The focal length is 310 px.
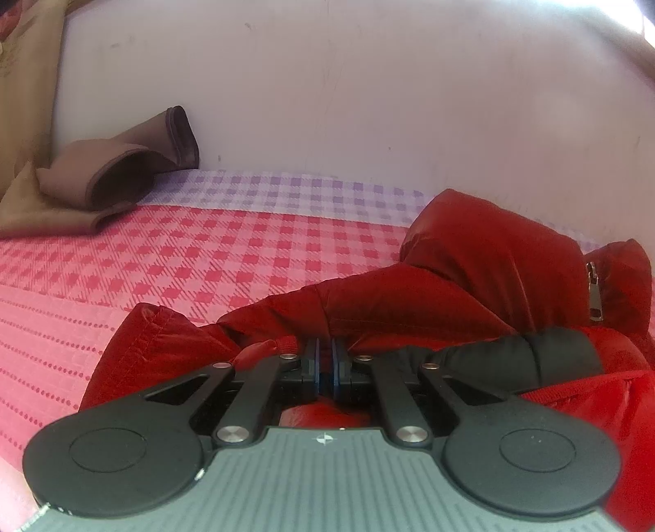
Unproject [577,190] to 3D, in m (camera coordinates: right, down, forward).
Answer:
(0.379, -0.124, 0.326)

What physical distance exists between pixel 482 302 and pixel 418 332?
1.79 inches

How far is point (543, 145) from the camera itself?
0.31 m

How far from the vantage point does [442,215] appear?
0.613ft

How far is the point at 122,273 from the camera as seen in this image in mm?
201

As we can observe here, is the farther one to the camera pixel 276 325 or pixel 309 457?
pixel 276 325

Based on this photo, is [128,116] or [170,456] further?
[128,116]

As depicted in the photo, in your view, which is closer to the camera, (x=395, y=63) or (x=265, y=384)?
(x=265, y=384)

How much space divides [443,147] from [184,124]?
34.4 centimetres

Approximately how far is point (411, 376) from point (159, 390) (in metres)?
0.08

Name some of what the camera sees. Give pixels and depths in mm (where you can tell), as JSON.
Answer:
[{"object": "zipper", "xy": [594, 295]}, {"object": "red padded hooded jacket", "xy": [450, 287], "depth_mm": 163}, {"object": "brown folded cloth", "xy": [119, 176], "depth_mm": 272}, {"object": "pink checked bed sheet", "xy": [164, 254], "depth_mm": 229}, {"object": "white wall", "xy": [369, 102], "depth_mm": 320}]

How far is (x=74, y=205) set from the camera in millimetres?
242

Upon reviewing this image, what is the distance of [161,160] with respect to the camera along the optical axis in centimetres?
32.2

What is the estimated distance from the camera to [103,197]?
25.6cm

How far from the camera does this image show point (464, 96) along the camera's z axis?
29.8 cm

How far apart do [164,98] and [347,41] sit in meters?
0.26

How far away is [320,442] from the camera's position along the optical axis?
5.8cm

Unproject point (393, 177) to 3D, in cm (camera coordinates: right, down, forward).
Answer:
(8.4, -12.0, 36.6)
